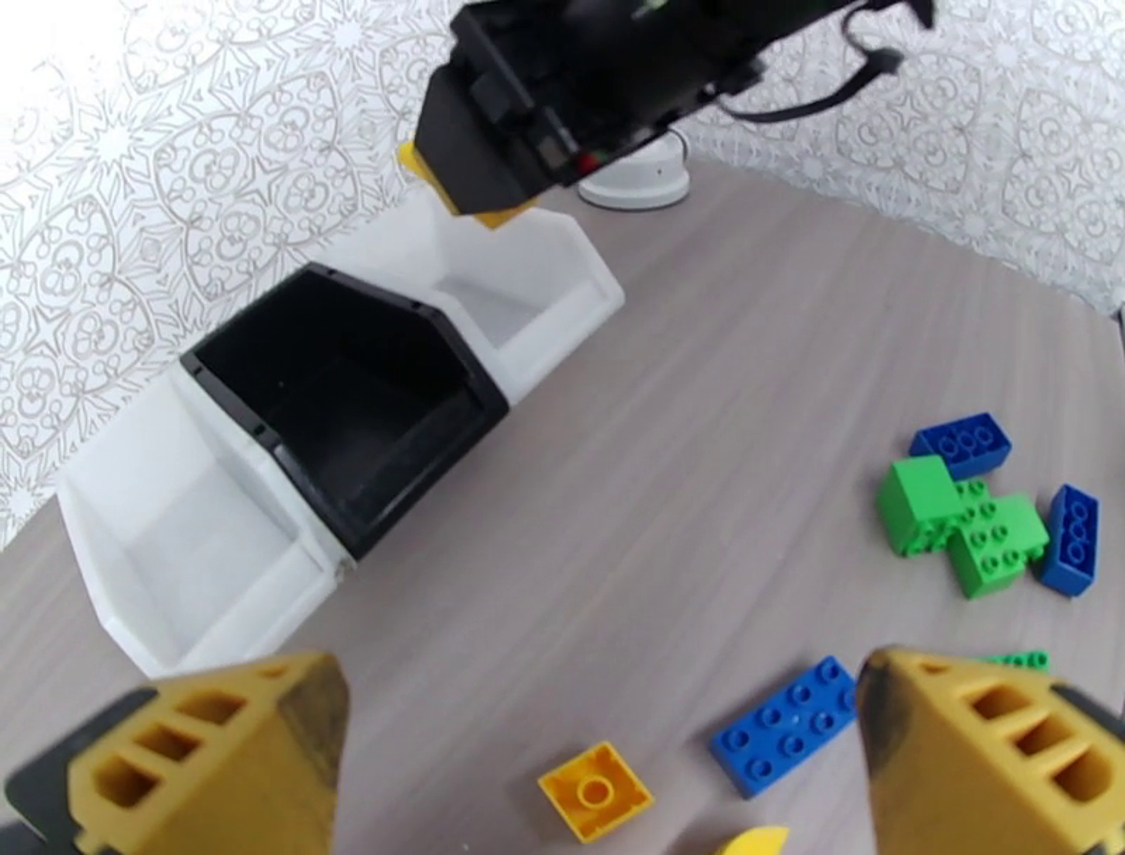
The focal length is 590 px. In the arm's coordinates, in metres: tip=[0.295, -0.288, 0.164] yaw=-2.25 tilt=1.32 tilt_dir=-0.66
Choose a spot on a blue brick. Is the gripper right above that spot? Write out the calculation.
Blue brick: pixel (779, 734)
Going straight down, the gripper lands at: (616, 807)
Error right in the image ≈ 0.065 m
Error up in the image ≈ 0.024 m
Image right, in the arm's axes = (cos(yaw), sin(yaw)) = (cos(-2.25), sin(-2.25)) = (-0.628, -0.778)
Image up, in the arm's axes = (-sin(yaw), cos(yaw)) = (0.778, -0.628)
Move = error right × image right + error up × image up = 0.065 × (-0.628, -0.778) + 0.024 × (0.778, -0.628) = (-0.022, -0.066) m
Goal = tip + move = (0.295, -0.288) + (-0.022, -0.066) = (0.273, -0.354) m
Length of the move = √((-0.022)² + (-0.066)²) = 0.070 m
Lined up (within 0.02 m)? 0.070 ≥ 0.02, so no
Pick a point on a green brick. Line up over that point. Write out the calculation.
Green brick: pixel (920, 499)
Going straight down, the gripper lands at: (616, 807)
Error right in the image ≈ 0.155 m
Error up in the image ≈ 0.124 m
Image right, in the arm's axes = (cos(yaw), sin(yaw)) = (cos(-2.25), sin(-2.25)) = (-0.628, -0.778)
Image up, in the arm's axes = (-sin(yaw), cos(yaw)) = (0.778, -0.628)
Move = error right × image right + error up × image up = 0.155 × (-0.628, -0.778) + 0.124 × (0.778, -0.628) = (-0.001, -0.198) m
Goal = tip + move = (0.295, -0.288) + (-0.001, -0.198) = (0.294, -0.486) m
Length of the move = √((-0.001)² + (-0.198)²) = 0.198 m
Lined up to begin with (within 0.02 m)? 0.198 ≥ 0.02, so no
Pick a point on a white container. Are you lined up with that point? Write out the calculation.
White container: pixel (525, 286)
Going straight down, the gripper lands at: (616, 807)
Error right in the image ≈ -0.057 m
Error up in the image ≈ 0.347 m
Image right, in the arm's axes = (cos(yaw), sin(yaw)) = (cos(-2.25), sin(-2.25)) = (-0.628, -0.778)
Image up, in the arm's axes = (-sin(yaw), cos(yaw)) = (0.778, -0.628)
Move = error right × image right + error up × image up = -0.057 × (-0.628, -0.778) + 0.347 × (0.778, -0.628) = (0.306, -0.174) m
Goal = tip + move = (0.295, -0.288) + (0.306, -0.174) = (0.601, -0.462) m
Length of the move = √(0.306² + (-0.174)²) = 0.352 m
Lined up (within 0.02 m)? 0.352 ≥ 0.02, so no
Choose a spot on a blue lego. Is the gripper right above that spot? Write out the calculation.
Blue lego: pixel (1068, 571)
Going straight down, the gripper lands at: (616, 807)
Error right in the image ≈ 0.246 m
Error up in the image ≈ 0.070 m
Image right, in the arm's axes = (cos(yaw), sin(yaw)) = (cos(-2.25), sin(-2.25)) = (-0.628, -0.778)
Image up, in the arm's axes = (-sin(yaw), cos(yaw)) = (0.778, -0.628)
Move = error right × image right + error up × image up = 0.246 × (-0.628, -0.778) + 0.070 × (0.778, -0.628) = (-0.100, -0.235) m
Goal = tip + move = (0.295, -0.288) + (-0.100, -0.235) = (0.195, -0.523) m
Length of the move = √((-0.100)² + (-0.235)²) = 0.255 m
Lined up (within 0.02 m)? 0.255 ≥ 0.02, so no
